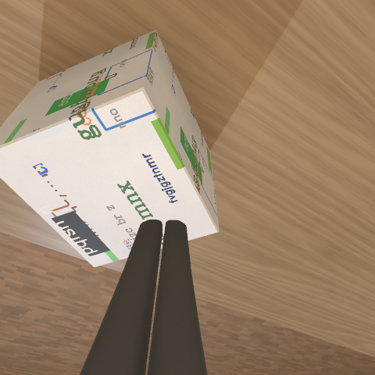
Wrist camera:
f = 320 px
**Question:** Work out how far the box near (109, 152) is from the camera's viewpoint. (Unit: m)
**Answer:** Depth: 0.135 m.

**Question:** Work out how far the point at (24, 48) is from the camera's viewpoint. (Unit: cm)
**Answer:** Around 18.1 cm.

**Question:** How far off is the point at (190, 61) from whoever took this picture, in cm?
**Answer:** Approximately 18.6 cm.

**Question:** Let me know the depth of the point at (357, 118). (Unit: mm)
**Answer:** The camera is 211 mm from the point at (357, 118).

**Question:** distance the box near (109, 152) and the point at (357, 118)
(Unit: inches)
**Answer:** Approximately 6.7 in.

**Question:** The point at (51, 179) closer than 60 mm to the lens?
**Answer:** No.

